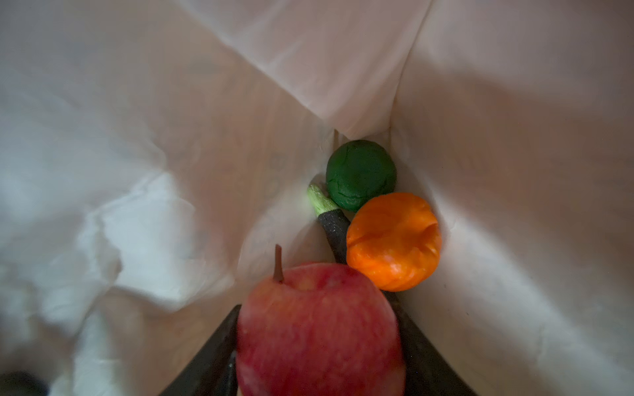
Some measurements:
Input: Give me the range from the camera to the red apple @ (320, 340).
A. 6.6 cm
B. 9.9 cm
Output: A
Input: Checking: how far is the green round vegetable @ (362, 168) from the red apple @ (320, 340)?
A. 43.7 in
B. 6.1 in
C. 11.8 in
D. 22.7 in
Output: B
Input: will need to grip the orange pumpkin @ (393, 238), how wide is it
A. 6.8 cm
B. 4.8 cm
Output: A
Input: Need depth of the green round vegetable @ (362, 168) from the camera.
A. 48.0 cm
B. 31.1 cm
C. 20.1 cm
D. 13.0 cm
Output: C
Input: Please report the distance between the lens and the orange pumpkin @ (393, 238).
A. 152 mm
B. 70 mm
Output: A
